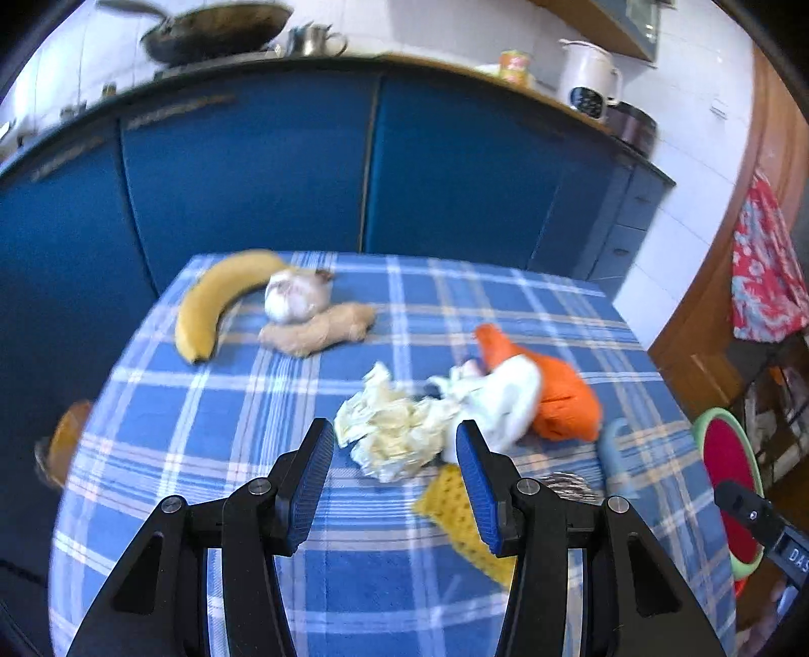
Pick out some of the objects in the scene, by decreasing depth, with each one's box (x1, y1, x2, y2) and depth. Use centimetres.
1. ginger root: [259, 302, 376, 357]; 23.3 cm
2. garlic bulb: [264, 269, 331, 324]; 23.3 cm
3. yellow banana: [174, 250, 288, 364]; 21.3 cm
4. orange cloth: [475, 324, 602, 442]; 15.9 cm
5. yellow sponge cloth: [412, 464, 516, 589]; 14.9 cm
6. crumpled white paper: [334, 362, 459, 483]; 14.5 cm

